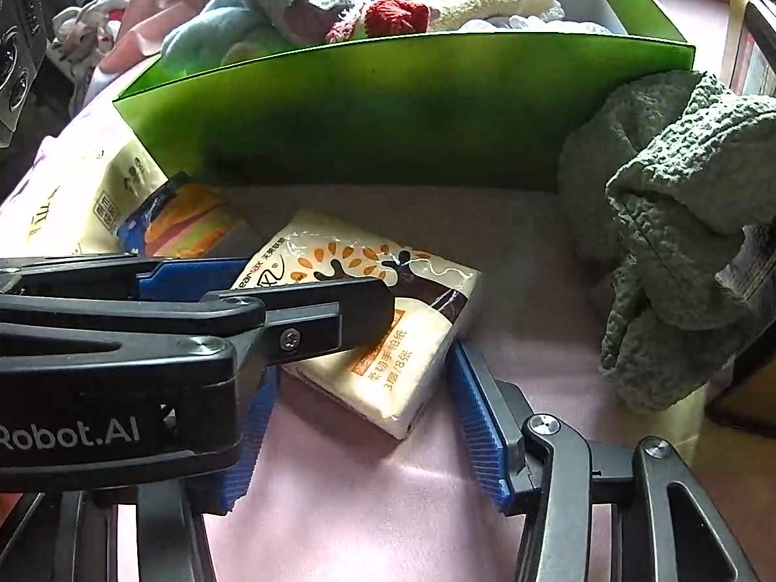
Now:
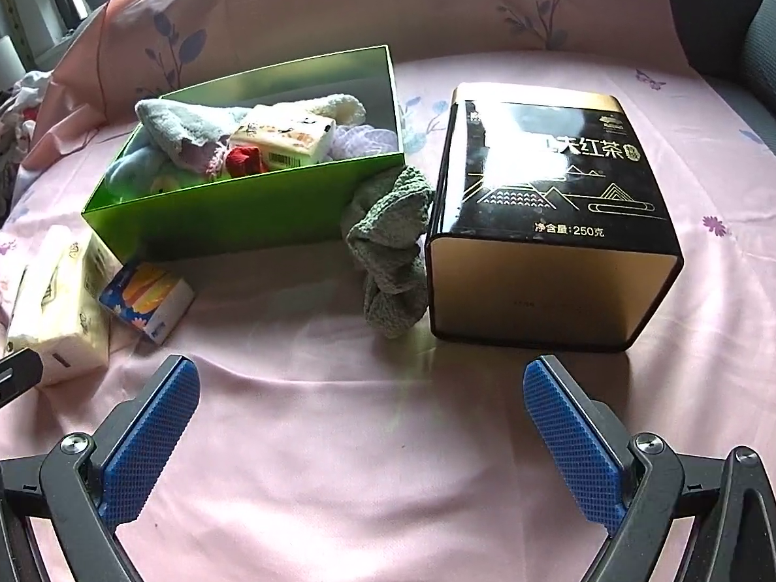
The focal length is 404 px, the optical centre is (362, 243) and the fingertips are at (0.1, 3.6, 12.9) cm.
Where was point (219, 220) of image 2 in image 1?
[333, 118]
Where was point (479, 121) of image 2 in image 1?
out of view
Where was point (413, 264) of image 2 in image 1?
[724, 275]
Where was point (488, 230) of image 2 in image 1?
out of view
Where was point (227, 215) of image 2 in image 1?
[349, 109]
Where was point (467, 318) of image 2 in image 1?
out of view
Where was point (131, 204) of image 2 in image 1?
[188, 82]
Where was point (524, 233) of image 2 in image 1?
out of view
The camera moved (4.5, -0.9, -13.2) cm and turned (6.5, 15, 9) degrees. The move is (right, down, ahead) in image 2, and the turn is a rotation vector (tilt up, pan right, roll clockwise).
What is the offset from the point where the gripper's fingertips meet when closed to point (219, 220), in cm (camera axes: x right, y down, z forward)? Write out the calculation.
Same point in image 1: (333, 118)
Lens distortion: small
With the camera's turn undone = (333, 118) rotated by (-6.5, -15, -9) degrees = (208, 176)
Shift in y = 176 - 220 = -44 px
Pixels from centre = 176 - 243 = -67 px
Depth = (focal length · move down - pixels from centre · move ahead) / shift = (404 · (-0.9) - (-67) · (-13.2)) / (-44) = (-363.6 - 884.4) / (-44) = -1248 / (-44) = 28.4 cm
Right of the camera ≈ -10.5 cm
Down from the camera ≈ -1.7 cm
From the fingertips = (right, down, depth) - fingertips = (-10.5, -1.7, 28.4) - (0.1, 3.6, 12.9) = (-10.6, -5.3, 15.5) cm
Between the fingers? no
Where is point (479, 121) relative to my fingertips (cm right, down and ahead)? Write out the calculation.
Same point in image 1: out of view, so can't triangulate
Depth ≈ 22.1 cm
Right of the camera ≈ 6.8 cm
Down from the camera ≈ -7.1 cm
From the fingertips = (right, down, depth) - fingertips = (6.8, -7.1, 22.1) - (0.1, 3.6, 12.9) = (6.7, -10.7, 9.2) cm
Between the fingers? no
